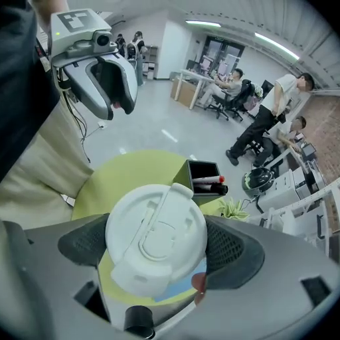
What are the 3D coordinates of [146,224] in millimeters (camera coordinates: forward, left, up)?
(63, 15, -37)

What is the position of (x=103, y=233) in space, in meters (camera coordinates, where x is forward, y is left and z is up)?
(0.058, 0.048, -0.048)

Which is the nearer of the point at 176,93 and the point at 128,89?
the point at 128,89

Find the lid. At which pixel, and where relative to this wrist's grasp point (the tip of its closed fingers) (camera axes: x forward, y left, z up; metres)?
(155,233), offset (-0.045, -0.012, 0.008)

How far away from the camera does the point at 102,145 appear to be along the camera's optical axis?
1.13 m

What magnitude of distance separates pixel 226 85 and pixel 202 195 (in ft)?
8.74

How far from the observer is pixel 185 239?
0.07 m

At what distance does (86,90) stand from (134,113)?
1.89m

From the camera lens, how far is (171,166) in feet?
1.20

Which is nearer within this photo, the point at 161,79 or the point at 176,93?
the point at 176,93

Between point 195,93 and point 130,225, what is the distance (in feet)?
8.10

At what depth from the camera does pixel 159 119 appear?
166.7cm

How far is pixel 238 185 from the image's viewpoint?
4.328 feet

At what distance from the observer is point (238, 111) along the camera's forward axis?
2990 mm

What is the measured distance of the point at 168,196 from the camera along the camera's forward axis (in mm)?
75

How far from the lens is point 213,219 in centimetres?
7.4

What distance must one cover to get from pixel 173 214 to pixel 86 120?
6.920ft
